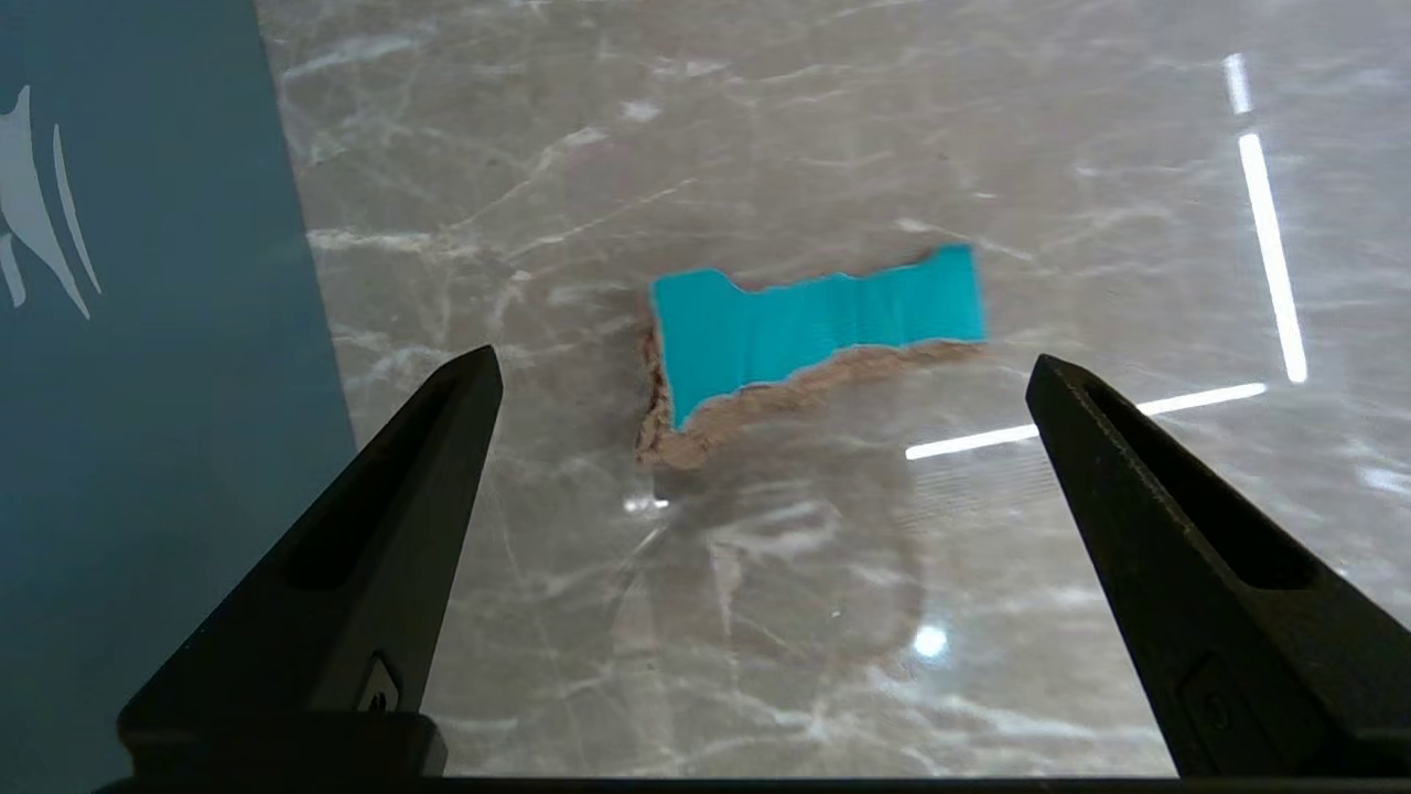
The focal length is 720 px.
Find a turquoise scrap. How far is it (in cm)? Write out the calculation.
Position in the image: (742, 338)
Opposite edges: (662, 354), (979, 300)
Span in pixels = sqrt((979 - 662)^2 + (354 - 300)^2) = 322 px
True span: about 9.2 cm
Distance from the camera = focal length * true span / span in pixels = 720 * 9.2 / 322 = 20.6 cm
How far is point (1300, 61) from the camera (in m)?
0.205
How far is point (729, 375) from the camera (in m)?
0.207
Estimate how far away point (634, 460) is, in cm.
21.3
